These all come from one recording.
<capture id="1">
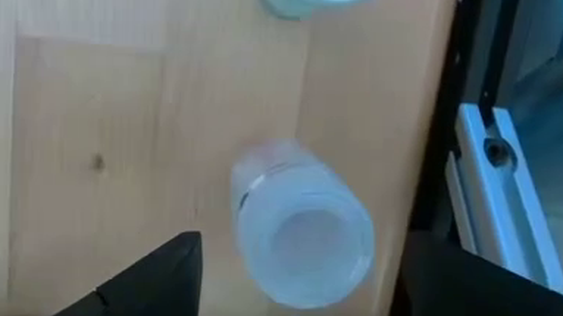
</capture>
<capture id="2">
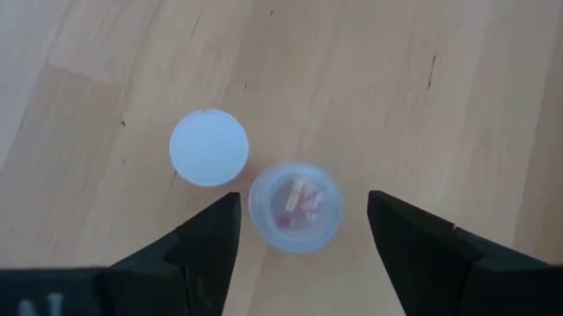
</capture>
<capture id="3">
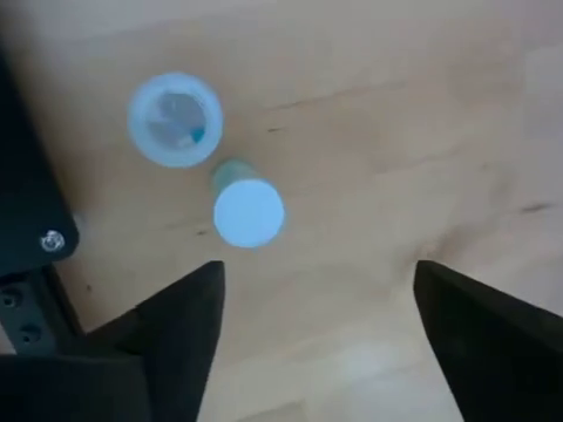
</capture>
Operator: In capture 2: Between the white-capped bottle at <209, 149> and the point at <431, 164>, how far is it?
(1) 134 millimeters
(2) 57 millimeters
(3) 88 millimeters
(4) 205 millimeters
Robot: 1
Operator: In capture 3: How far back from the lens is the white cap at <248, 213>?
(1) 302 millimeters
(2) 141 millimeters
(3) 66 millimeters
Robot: 2
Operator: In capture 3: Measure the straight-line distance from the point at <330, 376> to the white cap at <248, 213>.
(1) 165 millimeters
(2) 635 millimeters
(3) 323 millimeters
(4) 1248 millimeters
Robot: 1
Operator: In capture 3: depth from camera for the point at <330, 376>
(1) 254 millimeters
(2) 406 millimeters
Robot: 1
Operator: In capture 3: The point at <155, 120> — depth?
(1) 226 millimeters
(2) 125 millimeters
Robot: 2
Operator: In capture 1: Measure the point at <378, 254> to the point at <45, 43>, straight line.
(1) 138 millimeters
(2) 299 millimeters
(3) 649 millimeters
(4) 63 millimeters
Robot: 1
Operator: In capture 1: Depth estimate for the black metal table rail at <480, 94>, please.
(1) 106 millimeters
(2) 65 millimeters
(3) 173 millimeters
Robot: 3
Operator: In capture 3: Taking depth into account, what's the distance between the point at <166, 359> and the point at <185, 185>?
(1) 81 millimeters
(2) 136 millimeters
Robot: 2
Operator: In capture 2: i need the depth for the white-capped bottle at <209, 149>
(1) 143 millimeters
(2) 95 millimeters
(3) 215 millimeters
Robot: 2
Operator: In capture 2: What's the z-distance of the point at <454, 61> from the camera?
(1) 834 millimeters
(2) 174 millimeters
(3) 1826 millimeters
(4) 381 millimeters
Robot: 2
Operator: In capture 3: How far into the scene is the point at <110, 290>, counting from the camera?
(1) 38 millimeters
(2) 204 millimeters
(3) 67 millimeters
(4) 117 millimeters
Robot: 2
